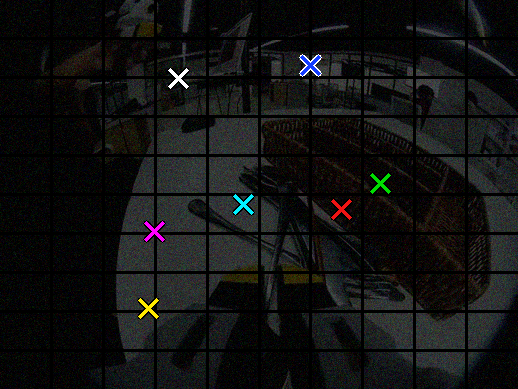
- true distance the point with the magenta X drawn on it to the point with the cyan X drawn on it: 104 mm.
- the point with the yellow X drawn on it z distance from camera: 81 mm.
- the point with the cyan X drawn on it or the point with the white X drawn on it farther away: The point with the white X drawn on it.
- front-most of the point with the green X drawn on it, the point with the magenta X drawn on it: The point with the magenta X drawn on it.
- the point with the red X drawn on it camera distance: 155 mm.
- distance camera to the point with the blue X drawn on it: 5245 mm.
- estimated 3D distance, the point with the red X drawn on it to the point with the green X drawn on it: 83 mm.
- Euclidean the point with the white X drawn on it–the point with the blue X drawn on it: 5158 mm.
